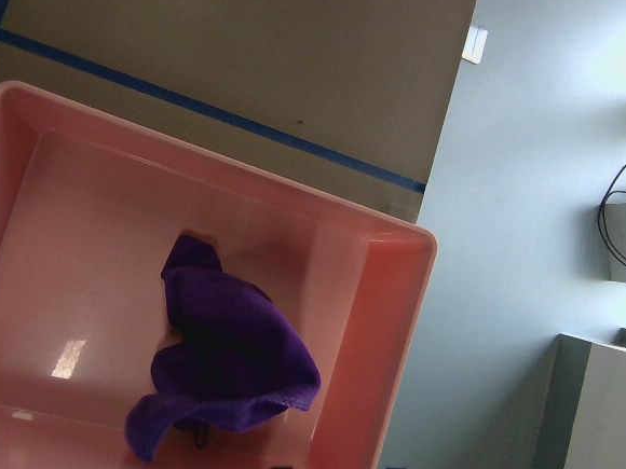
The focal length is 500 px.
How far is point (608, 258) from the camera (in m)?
1.527
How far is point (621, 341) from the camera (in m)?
1.540
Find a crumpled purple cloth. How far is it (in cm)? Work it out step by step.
Position in the image: (231, 364)
Opposite edges: (164, 348), (320, 384)
Span in the image = √((320 − 164)² + (384 − 348)²) = 160 px
Real span ≈ 14.2 cm
Depth = focal length × real span ÷ span in the image = 500 × 14.2 ÷ 160 = 44.4 cm
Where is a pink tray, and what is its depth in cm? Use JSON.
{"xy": [395, 293], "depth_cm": 41.8}
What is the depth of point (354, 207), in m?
0.370
